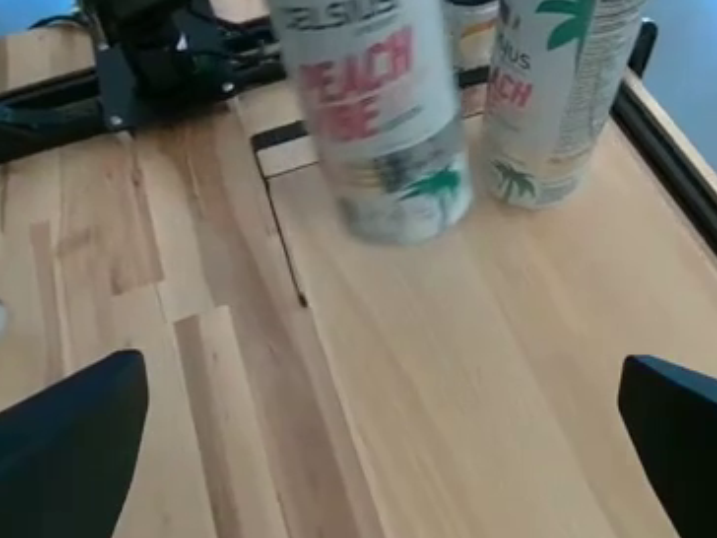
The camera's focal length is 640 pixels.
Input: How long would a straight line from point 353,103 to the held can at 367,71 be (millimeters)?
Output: My estimate is 12 millimeters.
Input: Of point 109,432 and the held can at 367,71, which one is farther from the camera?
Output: That would be the held can at 367,71.
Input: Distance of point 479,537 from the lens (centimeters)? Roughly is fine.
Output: Depth: 26 centimeters.
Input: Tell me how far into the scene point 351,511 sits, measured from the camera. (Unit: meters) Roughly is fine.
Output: I'd estimate 0.41 meters.
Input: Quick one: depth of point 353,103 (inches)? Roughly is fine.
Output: The camera is 8 inches from point 353,103.
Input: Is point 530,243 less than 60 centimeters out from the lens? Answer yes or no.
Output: yes
